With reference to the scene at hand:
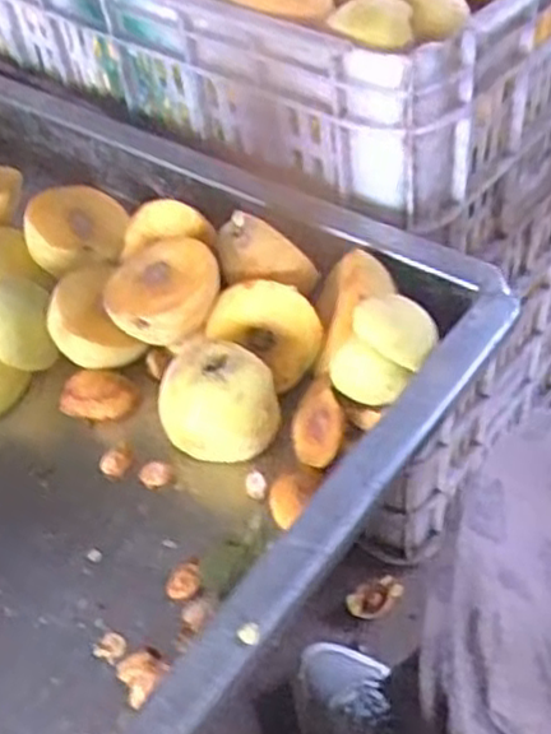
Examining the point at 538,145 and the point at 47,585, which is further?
the point at 538,145

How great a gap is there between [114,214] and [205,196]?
2.47 inches

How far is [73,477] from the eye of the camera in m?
0.481

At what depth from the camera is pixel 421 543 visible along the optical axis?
0.852m

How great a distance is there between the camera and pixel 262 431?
453 millimetres

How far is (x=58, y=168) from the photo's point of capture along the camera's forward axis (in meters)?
0.674

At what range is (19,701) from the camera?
1.306 feet

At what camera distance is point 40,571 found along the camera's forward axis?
0.440 metres

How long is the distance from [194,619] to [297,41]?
11.91 inches

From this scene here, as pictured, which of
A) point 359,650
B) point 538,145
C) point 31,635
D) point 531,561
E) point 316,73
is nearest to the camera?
point 531,561

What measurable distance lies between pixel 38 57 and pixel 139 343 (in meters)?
0.336

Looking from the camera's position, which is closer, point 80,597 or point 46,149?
point 80,597

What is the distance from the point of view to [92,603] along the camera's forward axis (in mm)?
425

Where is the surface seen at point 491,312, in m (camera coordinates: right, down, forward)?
(0.112, -0.028, 0.449)

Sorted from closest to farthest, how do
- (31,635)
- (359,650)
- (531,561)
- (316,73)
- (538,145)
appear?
1. (531,561)
2. (31,635)
3. (316,73)
4. (538,145)
5. (359,650)

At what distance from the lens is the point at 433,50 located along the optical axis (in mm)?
465

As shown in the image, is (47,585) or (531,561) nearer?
(531,561)

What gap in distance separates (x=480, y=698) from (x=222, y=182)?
0.334 m

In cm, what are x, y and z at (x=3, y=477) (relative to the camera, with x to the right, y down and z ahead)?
(-14.9, 6.0, 48.6)

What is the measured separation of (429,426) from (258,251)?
151mm

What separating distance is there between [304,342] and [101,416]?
122 mm

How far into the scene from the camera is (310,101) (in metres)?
0.503

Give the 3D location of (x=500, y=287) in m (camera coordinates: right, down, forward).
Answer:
(0.120, -0.042, 0.460)
